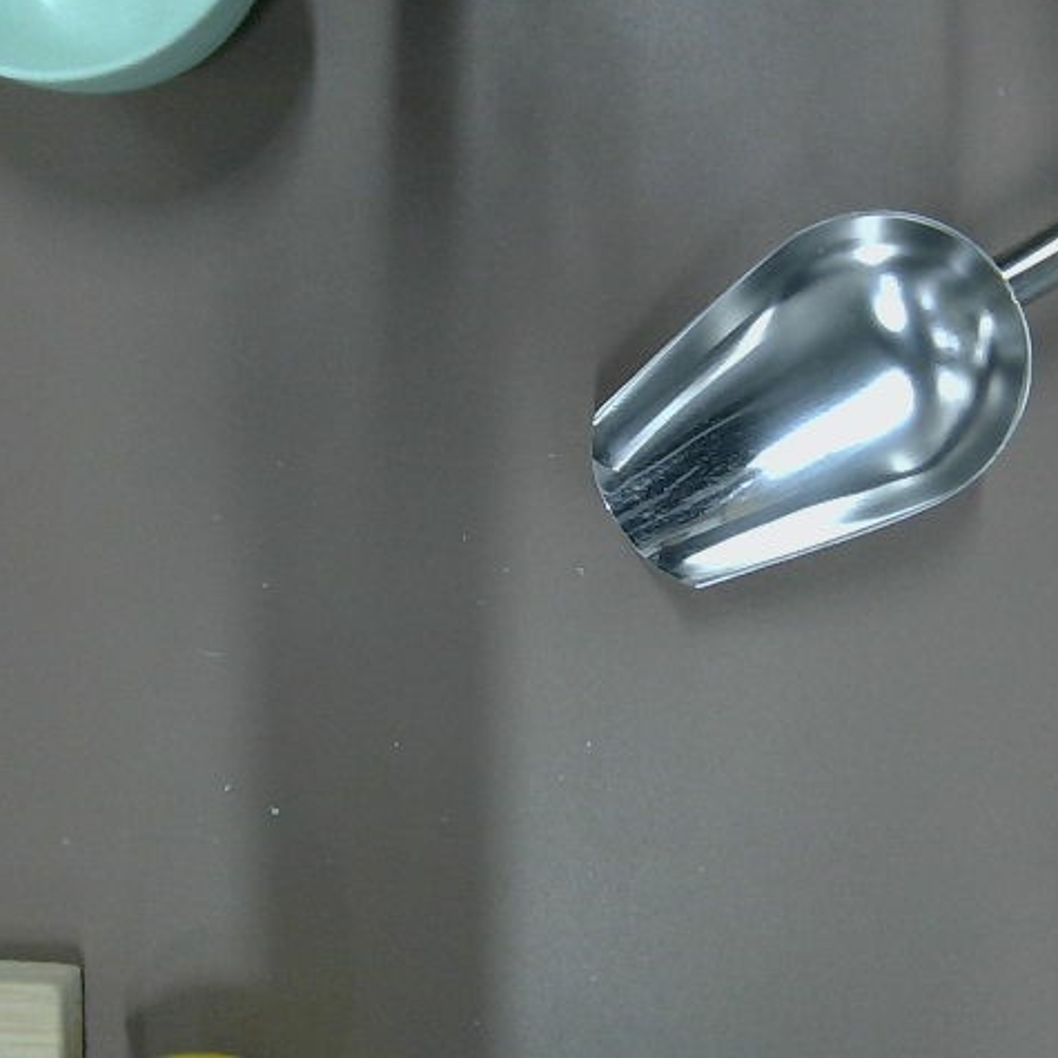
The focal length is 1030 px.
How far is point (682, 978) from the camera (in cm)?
37.3
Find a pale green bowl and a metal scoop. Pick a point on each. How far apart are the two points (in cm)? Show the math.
Pale green bowl: at (59, 38), depth ≈ 35.6 cm
Metal scoop: at (847, 388), depth ≈ 33.9 cm
Gap across the image ≈ 29.7 cm
Depth gap = 35.6 - 33.9 = 1.7 cm
Straight-line distance = √(gap across the image² + depth gap²) = √(29.7² + 1.7²) = 29.7 cm
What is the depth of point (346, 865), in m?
0.376
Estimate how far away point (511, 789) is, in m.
0.373
